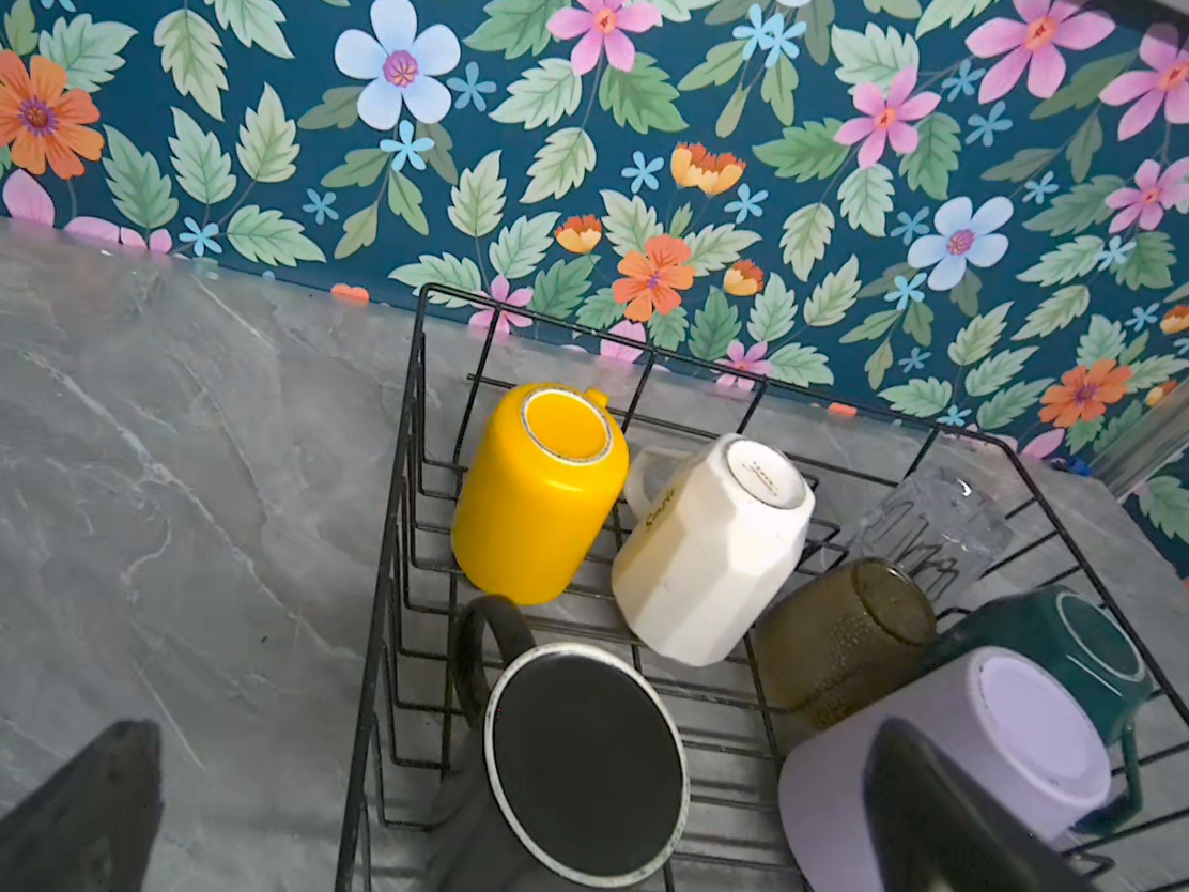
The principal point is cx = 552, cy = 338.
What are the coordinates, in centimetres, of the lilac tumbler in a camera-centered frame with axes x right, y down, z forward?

[19.2, 13.4, 28.9]

